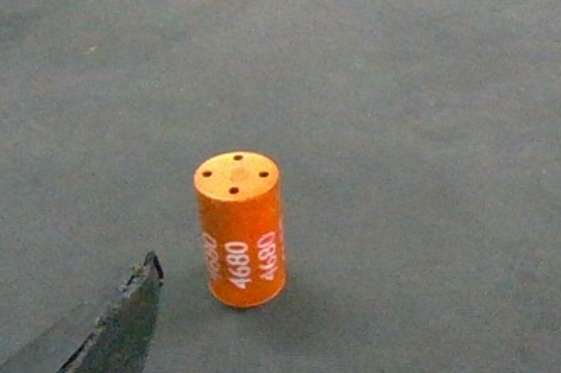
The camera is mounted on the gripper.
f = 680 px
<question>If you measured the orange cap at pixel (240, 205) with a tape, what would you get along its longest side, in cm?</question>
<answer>9.0 cm</answer>
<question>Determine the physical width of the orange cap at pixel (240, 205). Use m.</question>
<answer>0.042 m</answer>
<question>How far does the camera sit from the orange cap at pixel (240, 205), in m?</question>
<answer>0.355 m</answer>
